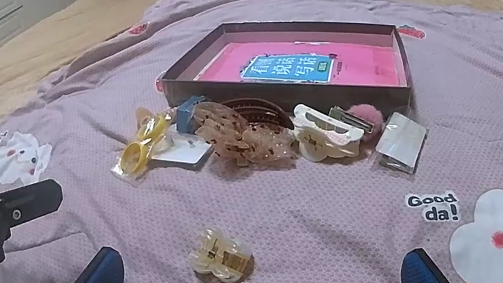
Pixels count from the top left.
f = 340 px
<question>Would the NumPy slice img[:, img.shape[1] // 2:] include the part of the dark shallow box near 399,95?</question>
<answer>yes</answer>
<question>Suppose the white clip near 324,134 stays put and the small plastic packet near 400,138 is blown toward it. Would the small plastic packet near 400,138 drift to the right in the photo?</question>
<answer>no</answer>
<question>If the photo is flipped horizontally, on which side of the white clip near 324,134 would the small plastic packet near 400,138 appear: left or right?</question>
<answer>left</answer>
